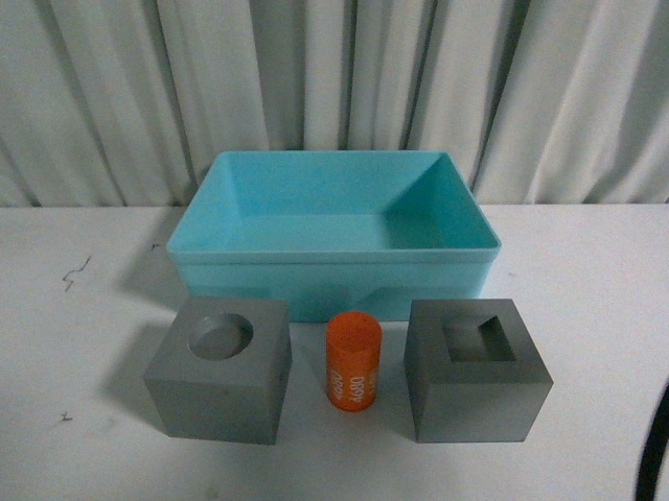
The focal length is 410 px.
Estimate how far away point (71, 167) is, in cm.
63.3
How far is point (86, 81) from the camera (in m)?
0.51
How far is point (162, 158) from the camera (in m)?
0.57
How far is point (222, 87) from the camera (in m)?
0.51
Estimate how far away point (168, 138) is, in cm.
56.1
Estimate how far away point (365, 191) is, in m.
0.56
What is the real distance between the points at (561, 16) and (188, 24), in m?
0.43
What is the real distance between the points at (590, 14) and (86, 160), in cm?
68.9
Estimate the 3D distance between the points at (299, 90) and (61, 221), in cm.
42.7
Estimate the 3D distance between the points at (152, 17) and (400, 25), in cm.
29.6
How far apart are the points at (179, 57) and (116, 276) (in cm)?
28.4
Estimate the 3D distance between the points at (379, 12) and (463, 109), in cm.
17.6
